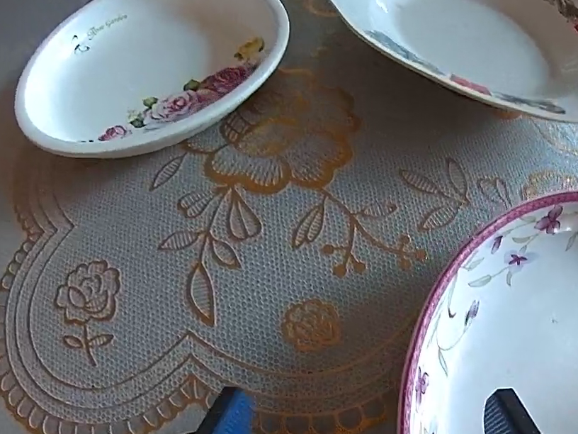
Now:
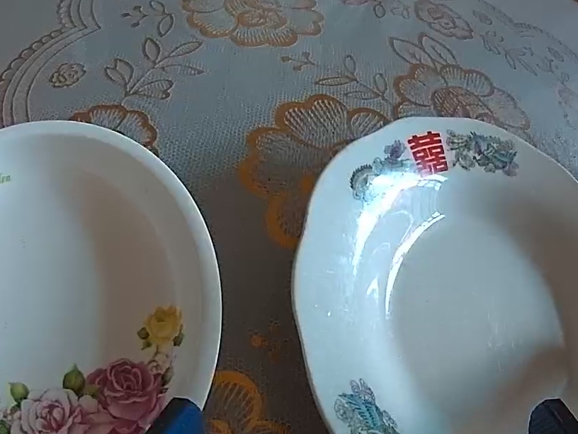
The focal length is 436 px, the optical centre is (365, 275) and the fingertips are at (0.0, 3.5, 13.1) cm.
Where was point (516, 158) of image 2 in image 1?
out of view
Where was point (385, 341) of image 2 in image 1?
[400, 38]
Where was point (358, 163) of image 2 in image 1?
out of view
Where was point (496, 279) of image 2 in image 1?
[474, 18]
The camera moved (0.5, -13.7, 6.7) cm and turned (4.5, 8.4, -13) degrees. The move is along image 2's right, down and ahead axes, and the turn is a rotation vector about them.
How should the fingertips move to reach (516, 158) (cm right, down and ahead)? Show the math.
In image 1: out of view, so can't triangulate
Estimated depth ≈ 21.2 cm
Right of the camera ≈ 7.8 cm
Down from the camera ≈ -6.1 cm
From the fingertips = (right, down, depth) − fingertips = (7.8, -6.1, 21.2) − (0.0, 3.5, 13.1) = (7.8, -9.6, 8.1) cm
If I closed now, would that point be between the fingertips? no
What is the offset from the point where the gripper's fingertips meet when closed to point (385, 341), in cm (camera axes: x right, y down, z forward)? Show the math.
In image 1: (400, 38)
Lens distortion: too large to triangulate
Estimated depth ≈ 16.6 cm
Right of the camera = (x − centre x) × depth ÷ focal length = (385 − 365) × 16.6 ÷ 436 = 0.8 cm
Down from the camera = (y − centre y) × depth ÷ focal length = (341 − 275) × 16.6 ÷ 436 = 2.5 cm
From the fingertips = (right, down, depth) − fingertips = (0.8, 2.5, 16.6) − (0.0, 3.5, 13.1) = (0.8, -1.0, 3.5) cm
If I closed now, would that point be between the fingertips? no
